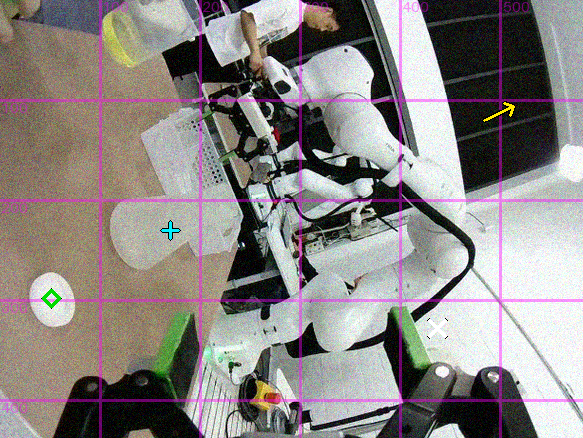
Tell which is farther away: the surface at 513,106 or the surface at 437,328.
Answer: the surface at 513,106
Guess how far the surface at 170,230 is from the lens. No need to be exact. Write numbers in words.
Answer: forty-three centimetres
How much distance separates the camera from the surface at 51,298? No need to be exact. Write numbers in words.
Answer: twenty-seven centimetres
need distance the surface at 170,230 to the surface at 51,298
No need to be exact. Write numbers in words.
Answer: nineteen centimetres
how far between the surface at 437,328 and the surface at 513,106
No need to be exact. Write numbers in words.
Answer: three hundred sixty-one centimetres
